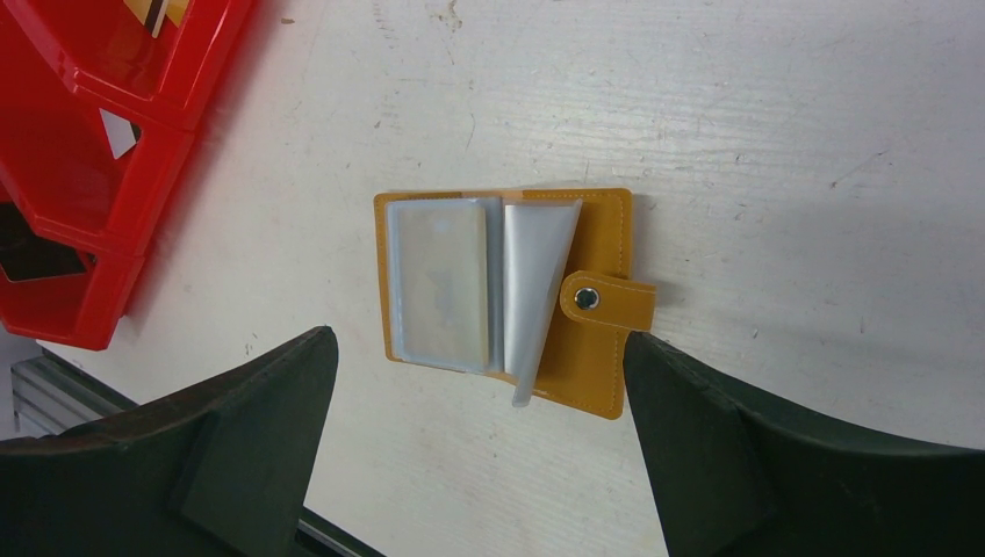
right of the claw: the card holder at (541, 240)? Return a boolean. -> True
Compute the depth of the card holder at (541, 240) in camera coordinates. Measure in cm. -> 24.5cm
